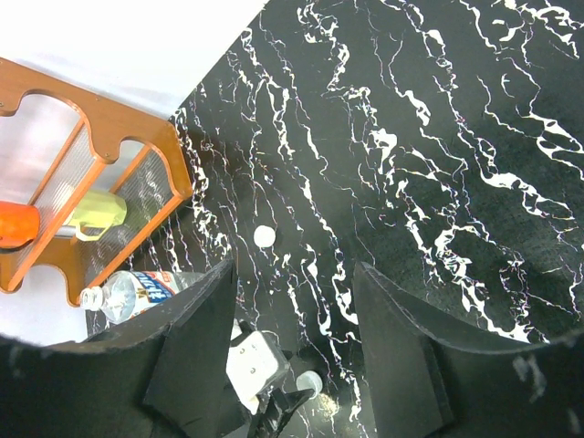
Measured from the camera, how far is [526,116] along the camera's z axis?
1.129 feet

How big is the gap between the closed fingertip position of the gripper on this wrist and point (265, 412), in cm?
26.0

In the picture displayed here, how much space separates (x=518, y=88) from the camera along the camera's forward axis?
351 millimetres

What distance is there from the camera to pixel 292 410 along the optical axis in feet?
1.147

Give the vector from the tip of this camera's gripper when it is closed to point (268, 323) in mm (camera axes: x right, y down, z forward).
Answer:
(-37, 126, 366)

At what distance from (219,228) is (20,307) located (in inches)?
24.23

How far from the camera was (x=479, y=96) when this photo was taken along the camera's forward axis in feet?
1.225

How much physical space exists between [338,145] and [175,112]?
42.0 cm

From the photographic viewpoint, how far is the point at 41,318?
86.9 cm

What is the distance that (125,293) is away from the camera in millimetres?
479

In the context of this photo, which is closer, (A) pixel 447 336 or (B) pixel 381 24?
(A) pixel 447 336

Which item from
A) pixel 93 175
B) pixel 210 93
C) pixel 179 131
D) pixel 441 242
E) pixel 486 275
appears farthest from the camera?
pixel 179 131

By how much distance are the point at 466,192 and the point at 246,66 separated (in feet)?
1.416

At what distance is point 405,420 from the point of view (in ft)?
0.259

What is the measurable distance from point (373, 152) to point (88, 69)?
0.496m

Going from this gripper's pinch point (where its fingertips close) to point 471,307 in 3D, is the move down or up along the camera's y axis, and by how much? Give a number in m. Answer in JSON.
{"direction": "down", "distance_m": 0.066}

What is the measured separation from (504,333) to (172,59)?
2.129ft

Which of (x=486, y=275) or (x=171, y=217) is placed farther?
(x=171, y=217)

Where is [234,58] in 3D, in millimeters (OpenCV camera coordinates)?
(-109, -295, 639)

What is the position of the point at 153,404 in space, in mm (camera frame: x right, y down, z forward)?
(-27, 35, 68)

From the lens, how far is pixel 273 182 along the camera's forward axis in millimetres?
542

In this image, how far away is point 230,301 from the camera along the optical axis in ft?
0.459

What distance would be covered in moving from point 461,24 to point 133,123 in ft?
1.787

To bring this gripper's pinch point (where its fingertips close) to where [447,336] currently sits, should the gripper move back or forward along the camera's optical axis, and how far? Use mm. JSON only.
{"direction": "back", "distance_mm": 77}

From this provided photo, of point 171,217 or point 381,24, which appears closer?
point 381,24

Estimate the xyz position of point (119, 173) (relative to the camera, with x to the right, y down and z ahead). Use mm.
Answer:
(-413, -115, 831)

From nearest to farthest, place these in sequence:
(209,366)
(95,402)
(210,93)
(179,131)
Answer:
1. (95,402)
2. (209,366)
3. (210,93)
4. (179,131)
